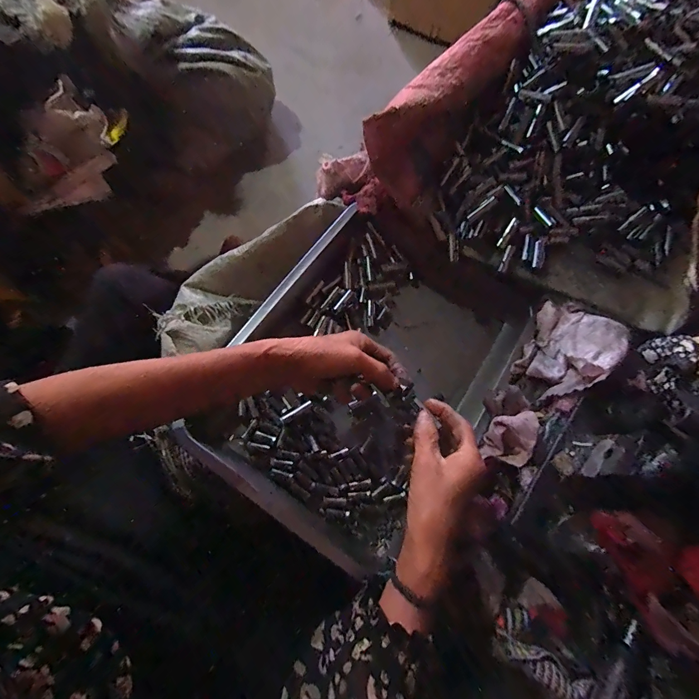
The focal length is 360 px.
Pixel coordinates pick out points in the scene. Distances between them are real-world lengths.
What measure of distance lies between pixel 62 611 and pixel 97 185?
3.038 ft

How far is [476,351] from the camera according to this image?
18.85 inches

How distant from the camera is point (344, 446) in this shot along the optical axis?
0.412 metres

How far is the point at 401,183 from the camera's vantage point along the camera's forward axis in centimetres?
44.9

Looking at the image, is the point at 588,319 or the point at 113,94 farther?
the point at 113,94

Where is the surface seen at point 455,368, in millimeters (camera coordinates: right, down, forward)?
(135, 24, 467)

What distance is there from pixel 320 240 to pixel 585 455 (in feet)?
1.198

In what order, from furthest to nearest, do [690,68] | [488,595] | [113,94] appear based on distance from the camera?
1. [113,94]
2. [690,68]
3. [488,595]

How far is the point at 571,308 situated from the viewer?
16.27 inches

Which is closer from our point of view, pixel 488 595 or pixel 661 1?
pixel 488 595

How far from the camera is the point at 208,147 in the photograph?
101.4 cm

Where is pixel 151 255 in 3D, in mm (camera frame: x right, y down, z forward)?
(-575, -273, 1060)

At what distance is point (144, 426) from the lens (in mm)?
320

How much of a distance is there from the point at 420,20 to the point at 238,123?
2.693ft

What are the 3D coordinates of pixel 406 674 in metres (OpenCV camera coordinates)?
(0.041, 0.231, 0.259)

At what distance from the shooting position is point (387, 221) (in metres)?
0.483

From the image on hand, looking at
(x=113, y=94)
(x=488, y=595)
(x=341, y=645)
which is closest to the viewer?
(x=341, y=645)

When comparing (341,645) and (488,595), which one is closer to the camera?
(341,645)

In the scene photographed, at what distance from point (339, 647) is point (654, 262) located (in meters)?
0.513

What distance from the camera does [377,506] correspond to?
1.278 ft

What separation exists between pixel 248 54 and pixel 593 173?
37.83 inches

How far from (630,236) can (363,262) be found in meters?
0.320

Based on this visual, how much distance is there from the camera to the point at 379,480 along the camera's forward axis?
39.9 centimetres
